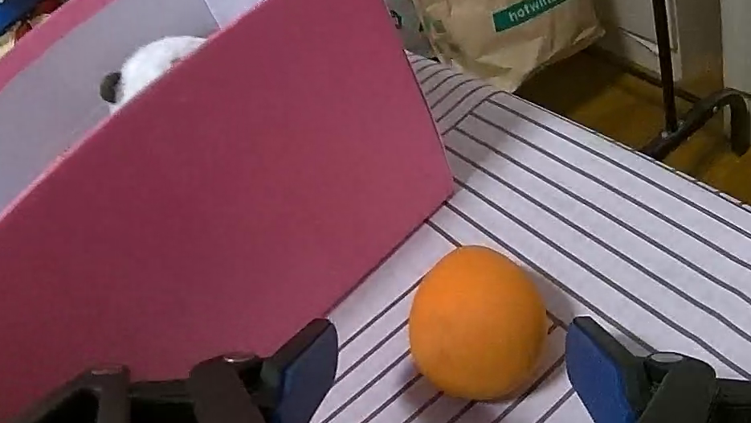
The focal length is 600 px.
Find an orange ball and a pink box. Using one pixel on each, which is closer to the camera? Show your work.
Orange ball: pixel (476, 327), depth: about 15.9 cm
Pink box: pixel (43, 236), depth: about 13.9 cm
Comparison: 13.9 < 15.9
Closer: pink box
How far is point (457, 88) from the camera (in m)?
0.297
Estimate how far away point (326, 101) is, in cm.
18.7
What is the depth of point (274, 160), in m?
0.183
